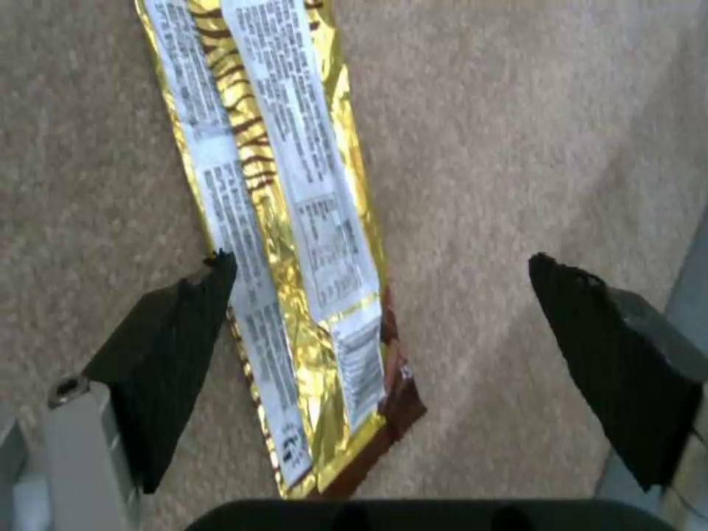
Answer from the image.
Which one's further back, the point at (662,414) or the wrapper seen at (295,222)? the wrapper seen at (295,222)
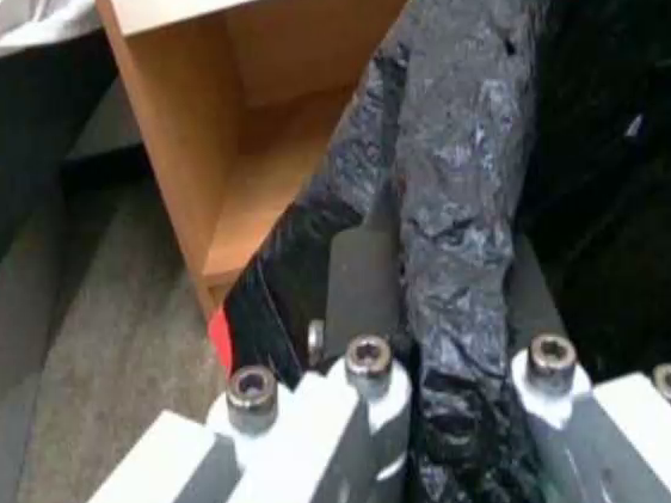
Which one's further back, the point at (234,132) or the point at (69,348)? the point at (234,132)
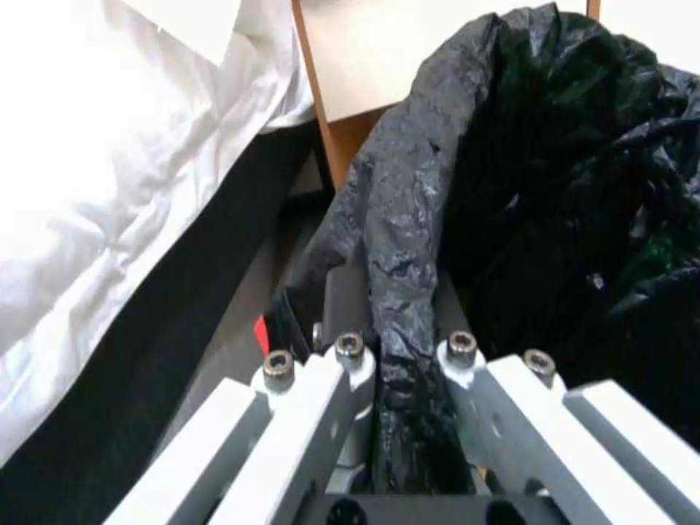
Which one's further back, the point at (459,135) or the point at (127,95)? the point at (127,95)
